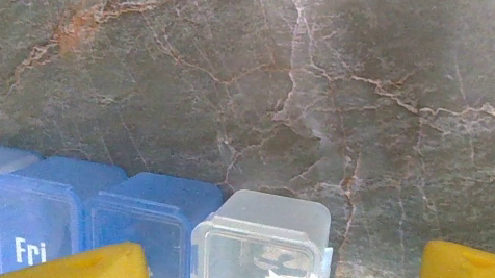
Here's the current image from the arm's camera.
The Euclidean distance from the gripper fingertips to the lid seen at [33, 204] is 6.2 cm.
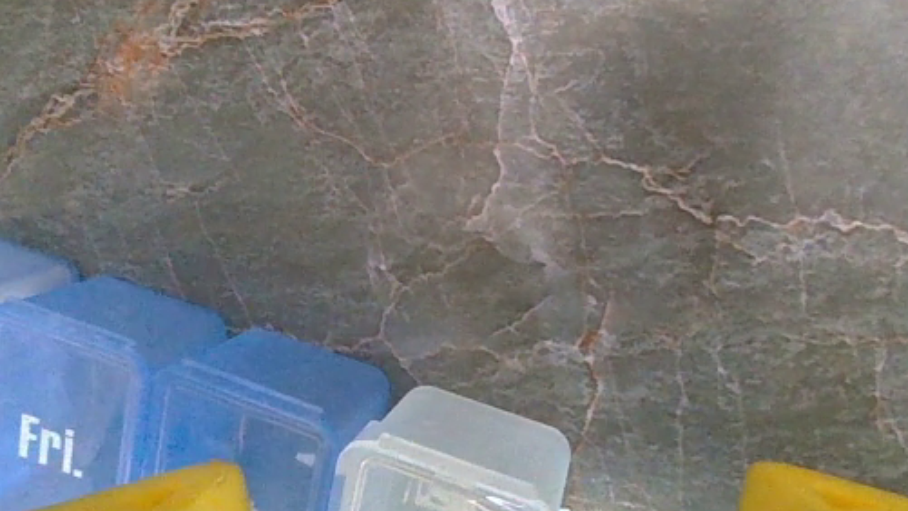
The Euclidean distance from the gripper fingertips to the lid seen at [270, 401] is 3.2 cm.
